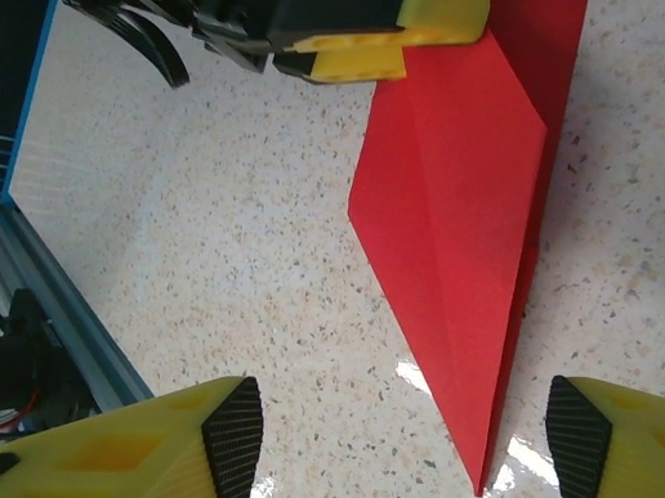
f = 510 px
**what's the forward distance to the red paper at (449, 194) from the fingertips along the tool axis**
Close to 3.9 inches.

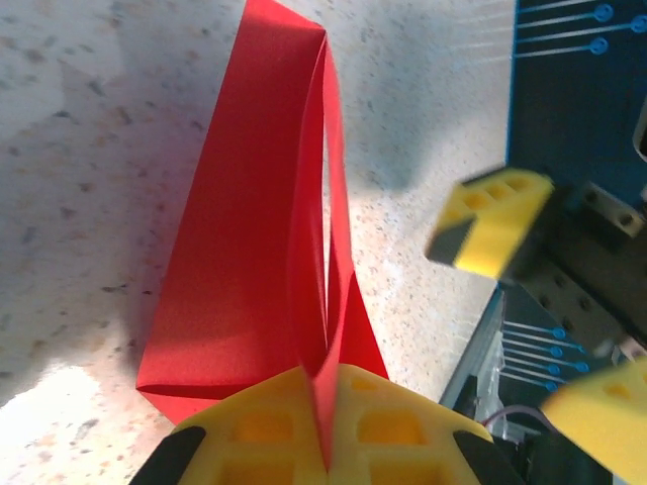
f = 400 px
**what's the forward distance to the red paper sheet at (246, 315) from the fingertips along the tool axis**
Close to 1.0 inches.

